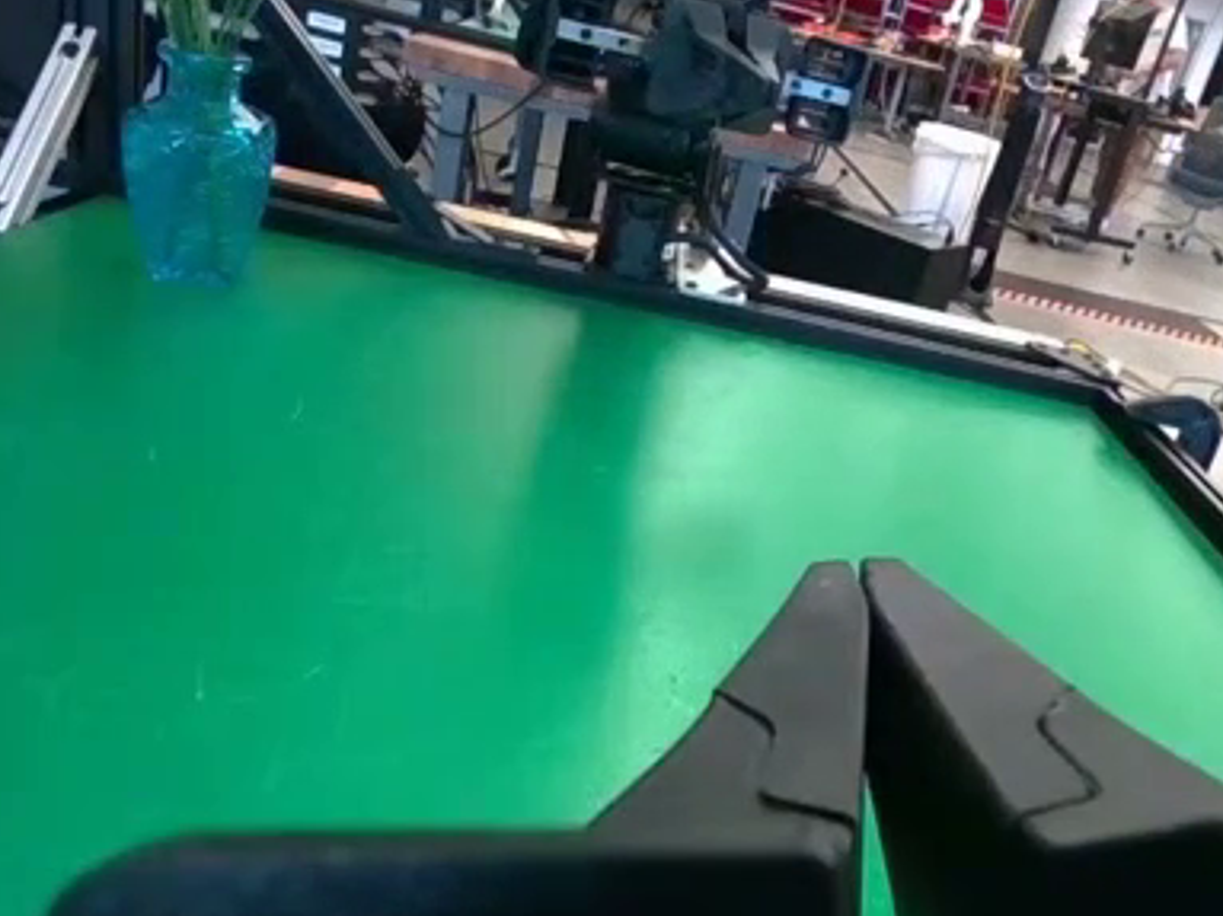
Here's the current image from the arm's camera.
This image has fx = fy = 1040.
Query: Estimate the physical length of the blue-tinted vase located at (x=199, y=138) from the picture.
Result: 0.125 metres
